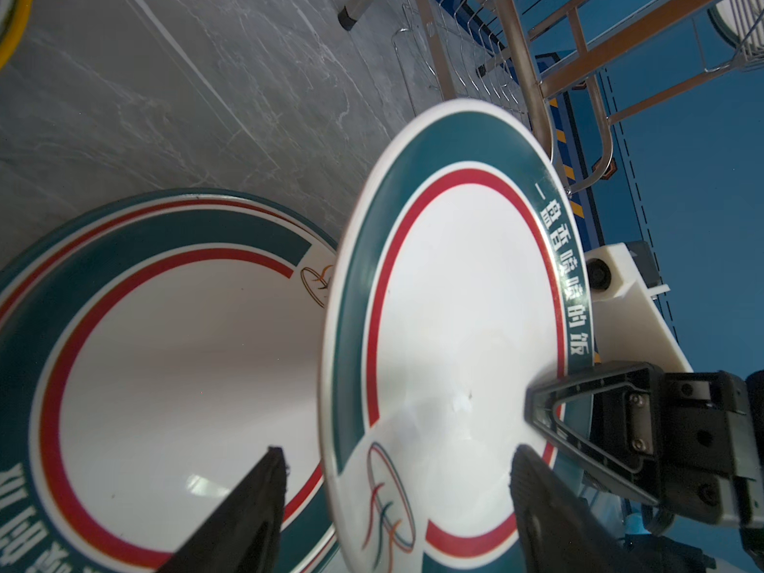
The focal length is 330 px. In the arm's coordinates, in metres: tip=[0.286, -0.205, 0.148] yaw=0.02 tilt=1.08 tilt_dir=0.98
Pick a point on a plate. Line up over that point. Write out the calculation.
Plate: pixel (133, 351)
Where the gripper would land: (393, 461)
Offset right in the image ≈ -0.053 m
Offset up in the image ≈ 0.036 m
Image right, in the arm's axes = (cos(yaw), sin(yaw)) = (cos(0.02), sin(0.02)) = (1.000, 0.020)
Image up, in the arm's axes = (-sin(yaw), cos(yaw)) = (-0.020, 1.000)
Move = offset right × image right + offset up × image up = -0.053 × (1.000, 0.020) + 0.036 × (-0.020, 1.000) = (-0.054, 0.035) m
Target = tip + move = (0.286, -0.205) + (-0.054, 0.035) = (0.232, -0.170) m
Length of the move = √((-0.054)² + 0.035²) = 0.064 m
Lined up to begin with (within 0.02 m)? 0.064 ≥ 0.02, so no
